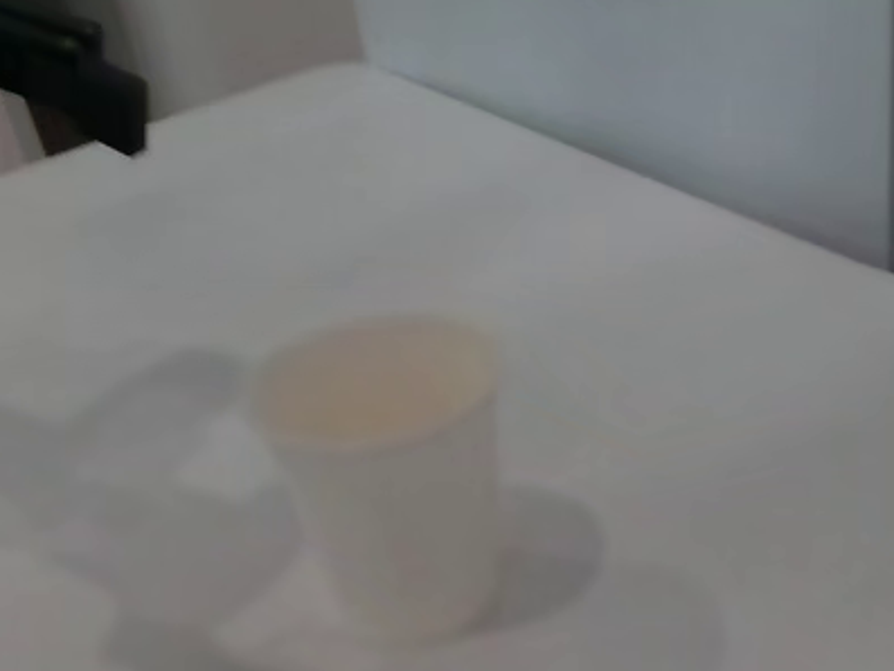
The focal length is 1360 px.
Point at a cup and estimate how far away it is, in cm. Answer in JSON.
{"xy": [388, 471], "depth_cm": 36.5}
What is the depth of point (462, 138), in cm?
74.3
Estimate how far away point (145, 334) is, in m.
0.595
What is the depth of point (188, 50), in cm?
156.9
